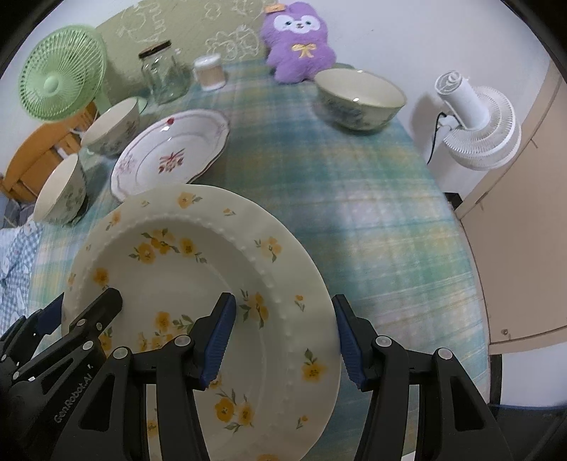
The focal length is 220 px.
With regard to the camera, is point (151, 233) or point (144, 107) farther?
point (144, 107)

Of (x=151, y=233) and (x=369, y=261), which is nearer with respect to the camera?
(x=151, y=233)

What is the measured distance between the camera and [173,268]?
136mm

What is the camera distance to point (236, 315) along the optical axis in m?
0.124

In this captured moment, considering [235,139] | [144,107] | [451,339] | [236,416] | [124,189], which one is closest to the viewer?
[236,416]

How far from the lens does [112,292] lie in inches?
4.60

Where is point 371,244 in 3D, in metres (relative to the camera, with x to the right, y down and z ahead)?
(0.086, 0.001, 0.197)

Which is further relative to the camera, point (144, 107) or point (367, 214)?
point (144, 107)

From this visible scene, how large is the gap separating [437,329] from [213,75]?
520 mm

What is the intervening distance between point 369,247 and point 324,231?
0.046 meters

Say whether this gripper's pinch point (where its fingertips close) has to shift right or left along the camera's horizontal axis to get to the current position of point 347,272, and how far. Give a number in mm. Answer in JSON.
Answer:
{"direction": "right", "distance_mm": 57}

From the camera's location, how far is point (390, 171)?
236 mm

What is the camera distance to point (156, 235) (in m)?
0.128

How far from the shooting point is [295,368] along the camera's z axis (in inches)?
3.64

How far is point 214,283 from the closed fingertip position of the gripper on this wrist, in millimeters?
45

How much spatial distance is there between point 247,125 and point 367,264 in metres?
0.245

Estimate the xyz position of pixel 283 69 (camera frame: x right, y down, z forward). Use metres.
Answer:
(0.003, -0.321, 0.312)

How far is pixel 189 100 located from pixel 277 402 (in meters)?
0.478

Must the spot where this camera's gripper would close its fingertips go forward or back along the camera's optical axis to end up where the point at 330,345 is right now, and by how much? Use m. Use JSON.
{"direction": "back", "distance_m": 0.035}

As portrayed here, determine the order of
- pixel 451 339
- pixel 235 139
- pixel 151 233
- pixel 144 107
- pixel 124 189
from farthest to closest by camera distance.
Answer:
pixel 144 107
pixel 235 139
pixel 124 189
pixel 451 339
pixel 151 233

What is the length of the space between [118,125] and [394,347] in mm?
390

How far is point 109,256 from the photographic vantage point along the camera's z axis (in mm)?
122

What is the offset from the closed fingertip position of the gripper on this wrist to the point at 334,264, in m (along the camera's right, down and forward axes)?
(0.046, -0.018, 0.062)

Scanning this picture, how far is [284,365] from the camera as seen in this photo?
96 millimetres

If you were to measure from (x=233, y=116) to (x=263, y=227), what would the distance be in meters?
0.268

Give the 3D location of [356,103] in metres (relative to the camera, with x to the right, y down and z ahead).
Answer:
(0.081, -0.152, 0.193)

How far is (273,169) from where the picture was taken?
0.240 meters
